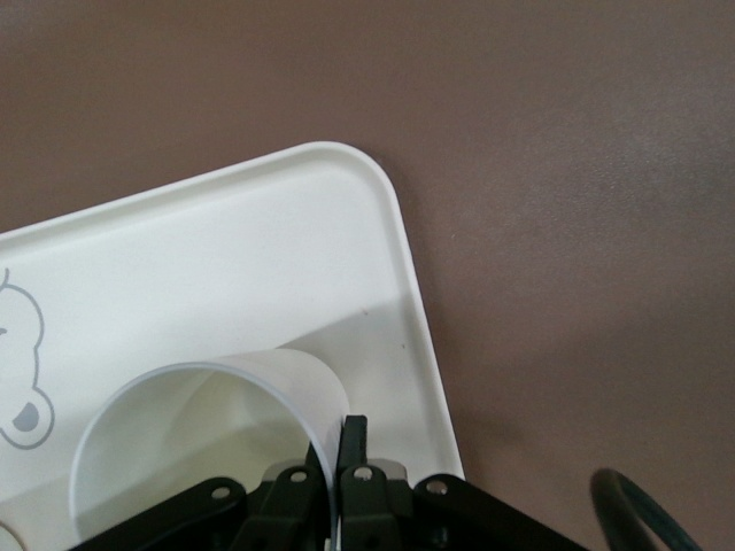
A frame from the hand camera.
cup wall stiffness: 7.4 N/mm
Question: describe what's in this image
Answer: A black gripper holds the wall of a white cup over a white tray with a grey cartoon drawing, all on a plain brown surface, with a dark cable at the lower right.

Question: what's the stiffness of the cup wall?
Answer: The cup wall stiffness is 7.4 N/mm.

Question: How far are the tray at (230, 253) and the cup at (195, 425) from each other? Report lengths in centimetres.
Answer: Estimated: 7.6 cm.

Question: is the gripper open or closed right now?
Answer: It looks closed, with its fingers pinching the rim of a white cup.

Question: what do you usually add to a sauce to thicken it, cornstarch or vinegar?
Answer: Cornstarch

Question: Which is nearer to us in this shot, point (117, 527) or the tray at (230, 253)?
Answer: It looks like point (117, 527) is nearer.

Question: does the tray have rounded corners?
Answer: Yes, the visible one is rounded.

